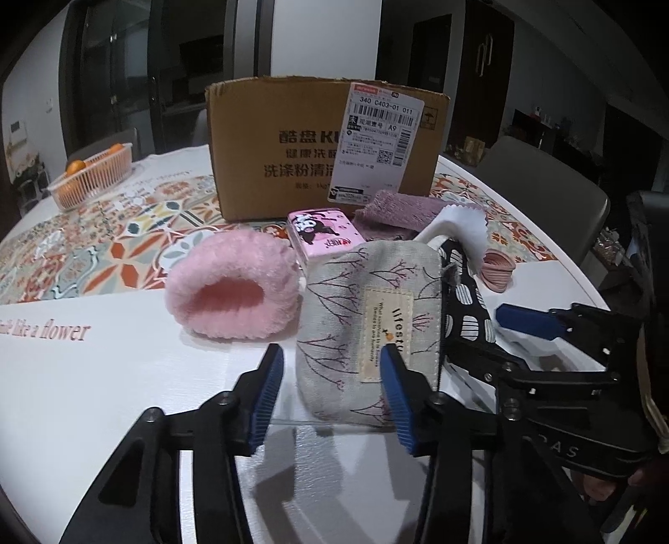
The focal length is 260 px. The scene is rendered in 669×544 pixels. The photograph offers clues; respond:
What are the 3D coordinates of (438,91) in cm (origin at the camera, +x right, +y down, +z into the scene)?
(116.4, -209.3, 203.3)

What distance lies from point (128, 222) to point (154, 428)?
1.091 ft

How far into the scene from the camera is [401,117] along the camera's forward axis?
19.8 cm

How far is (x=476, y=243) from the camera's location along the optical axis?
0.159m

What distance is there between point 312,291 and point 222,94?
0.633 feet

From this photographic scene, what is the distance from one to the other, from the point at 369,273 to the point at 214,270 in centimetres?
8.0

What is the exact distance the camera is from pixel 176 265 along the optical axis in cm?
13.2

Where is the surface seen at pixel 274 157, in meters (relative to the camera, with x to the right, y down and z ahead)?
(-0.052, -0.118, 0.215)

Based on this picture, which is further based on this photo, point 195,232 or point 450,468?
point 195,232

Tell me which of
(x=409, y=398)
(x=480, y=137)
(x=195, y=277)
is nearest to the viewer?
(x=409, y=398)

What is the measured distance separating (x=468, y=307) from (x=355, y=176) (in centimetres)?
16.4

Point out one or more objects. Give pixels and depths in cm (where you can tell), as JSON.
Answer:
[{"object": "fluffy pink cuff", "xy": [233, 285], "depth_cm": 14.2}, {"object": "patterned runner", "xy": [104, 242]}, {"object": "grey chair", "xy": [543, 197], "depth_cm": 36.0}, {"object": "pink cartoon-print packet", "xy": [323, 232], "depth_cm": 20.3}, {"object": "cardboard box", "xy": [321, 147], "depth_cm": 21.4}]

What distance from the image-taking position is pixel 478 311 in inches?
6.05

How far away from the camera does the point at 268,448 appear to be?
11.0 cm

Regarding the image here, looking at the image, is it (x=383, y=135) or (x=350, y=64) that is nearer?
(x=383, y=135)

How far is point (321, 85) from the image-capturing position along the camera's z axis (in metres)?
0.171

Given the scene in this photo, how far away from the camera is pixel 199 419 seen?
0.066 meters

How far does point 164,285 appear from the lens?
18.8 centimetres
